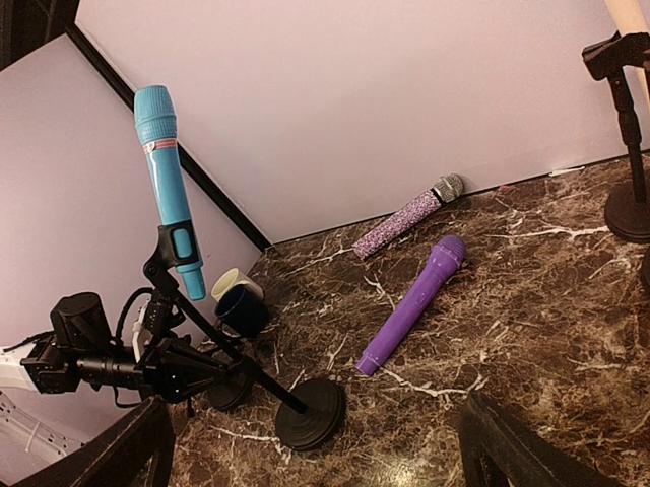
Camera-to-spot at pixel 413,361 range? About 416 millimetres
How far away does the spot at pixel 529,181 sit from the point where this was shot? About 505 millimetres
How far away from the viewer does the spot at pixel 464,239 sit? About 519 millimetres
